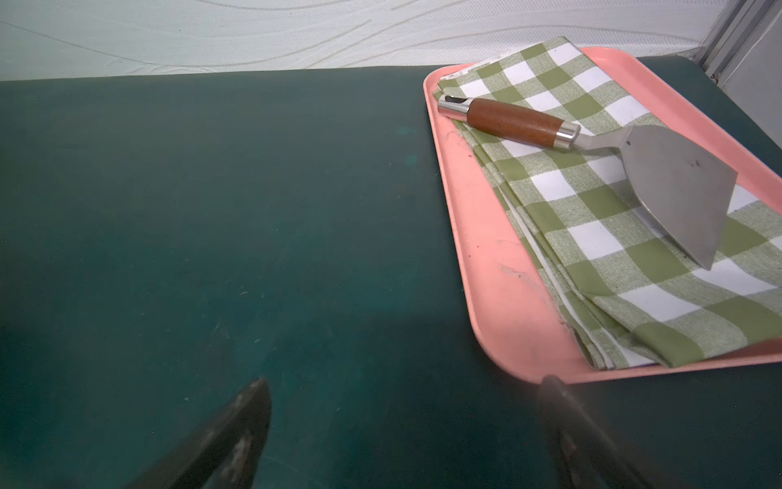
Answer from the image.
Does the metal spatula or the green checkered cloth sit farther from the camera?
The more distant is the metal spatula.
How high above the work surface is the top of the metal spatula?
It reaches 3.5cm.
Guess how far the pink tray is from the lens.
Close to 16.0cm.
